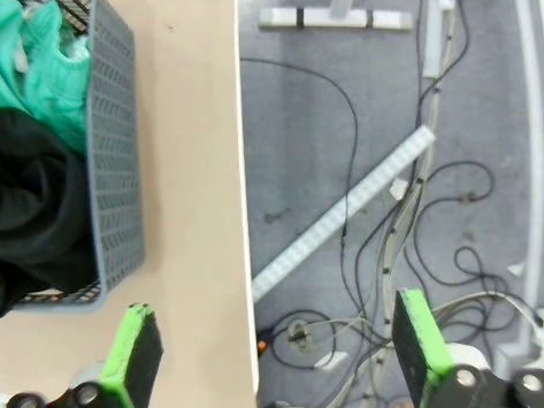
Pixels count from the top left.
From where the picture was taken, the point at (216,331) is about 18.5 inches away.
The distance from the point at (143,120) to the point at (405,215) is 34.3 inches.
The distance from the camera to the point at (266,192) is 44.5 inches.
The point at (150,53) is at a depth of 18.0 inches.
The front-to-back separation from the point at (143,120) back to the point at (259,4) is 26.0 inches.
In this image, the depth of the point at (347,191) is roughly 44.2 inches.
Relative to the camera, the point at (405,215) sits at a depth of 44.9 inches.
